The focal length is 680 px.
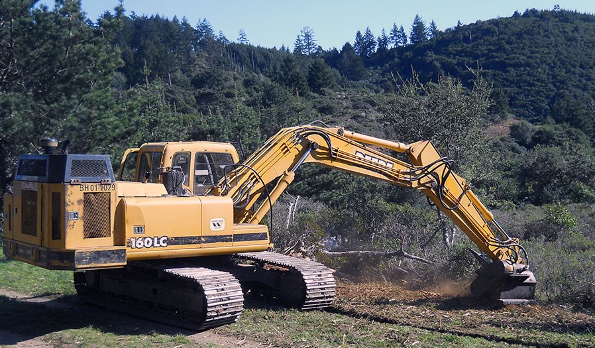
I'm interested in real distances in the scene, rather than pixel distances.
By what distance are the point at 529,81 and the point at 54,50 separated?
5989 centimetres

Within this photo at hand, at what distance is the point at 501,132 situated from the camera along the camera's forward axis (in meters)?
53.3

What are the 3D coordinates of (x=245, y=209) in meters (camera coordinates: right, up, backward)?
(-0.89, -0.60, -11.53)

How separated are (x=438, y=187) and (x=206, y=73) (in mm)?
65378

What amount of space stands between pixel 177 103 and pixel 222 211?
47.4 metres

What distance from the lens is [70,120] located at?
64.8ft

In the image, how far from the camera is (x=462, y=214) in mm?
11782

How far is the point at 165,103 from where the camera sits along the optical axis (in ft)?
90.3

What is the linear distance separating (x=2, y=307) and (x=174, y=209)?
4263mm

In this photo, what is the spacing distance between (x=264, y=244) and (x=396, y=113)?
6811 mm

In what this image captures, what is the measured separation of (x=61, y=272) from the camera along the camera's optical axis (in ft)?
52.3

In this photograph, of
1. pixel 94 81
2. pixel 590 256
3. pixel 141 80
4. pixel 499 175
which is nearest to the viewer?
pixel 590 256

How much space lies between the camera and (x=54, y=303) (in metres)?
12.4

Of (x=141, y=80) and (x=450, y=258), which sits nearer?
(x=450, y=258)

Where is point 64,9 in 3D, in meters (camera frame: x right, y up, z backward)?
(-7.02, 4.95, -20.29)

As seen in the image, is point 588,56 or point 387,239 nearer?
point 387,239

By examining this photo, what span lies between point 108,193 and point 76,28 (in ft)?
41.1

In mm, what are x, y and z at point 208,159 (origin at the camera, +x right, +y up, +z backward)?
(-1540, 251, -11649)

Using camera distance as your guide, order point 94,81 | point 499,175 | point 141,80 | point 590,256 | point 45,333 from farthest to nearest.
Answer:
point 141,80 > point 94,81 > point 499,175 > point 590,256 > point 45,333

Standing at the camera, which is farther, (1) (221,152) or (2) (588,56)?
(2) (588,56)

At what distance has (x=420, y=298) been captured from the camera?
12.4 m

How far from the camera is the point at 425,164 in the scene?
38.6 ft

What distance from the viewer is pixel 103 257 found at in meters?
9.45
